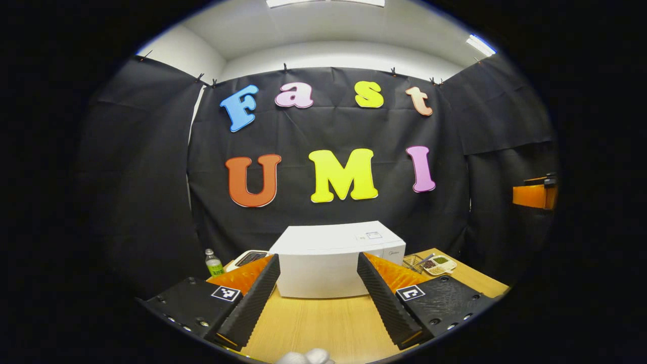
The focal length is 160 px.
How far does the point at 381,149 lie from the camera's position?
808 mm

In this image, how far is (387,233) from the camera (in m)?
0.46

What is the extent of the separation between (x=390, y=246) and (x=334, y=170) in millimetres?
510

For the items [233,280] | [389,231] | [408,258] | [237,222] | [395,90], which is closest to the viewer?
[233,280]

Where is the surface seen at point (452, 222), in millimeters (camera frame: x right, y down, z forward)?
(793, 263, 727)

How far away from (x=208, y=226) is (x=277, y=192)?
18.54 inches

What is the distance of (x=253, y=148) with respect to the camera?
0.76 metres

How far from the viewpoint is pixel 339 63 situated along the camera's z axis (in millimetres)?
820

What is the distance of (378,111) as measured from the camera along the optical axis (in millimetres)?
819

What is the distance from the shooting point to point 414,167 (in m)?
0.78

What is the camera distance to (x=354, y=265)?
1.228ft

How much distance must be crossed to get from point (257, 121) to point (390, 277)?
36.19 inches

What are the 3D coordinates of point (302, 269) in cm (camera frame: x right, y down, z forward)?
(-5.3, 25.8, 37.6)

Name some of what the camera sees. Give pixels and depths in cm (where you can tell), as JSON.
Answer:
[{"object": "shut microwave", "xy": [333, 258], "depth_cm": 37.2}, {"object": "bench", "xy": [323, 323]}]

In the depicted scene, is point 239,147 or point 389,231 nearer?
point 389,231

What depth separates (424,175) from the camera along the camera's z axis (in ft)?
2.53

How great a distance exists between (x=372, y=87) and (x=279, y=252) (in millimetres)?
1093

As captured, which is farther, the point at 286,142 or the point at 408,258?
the point at 286,142
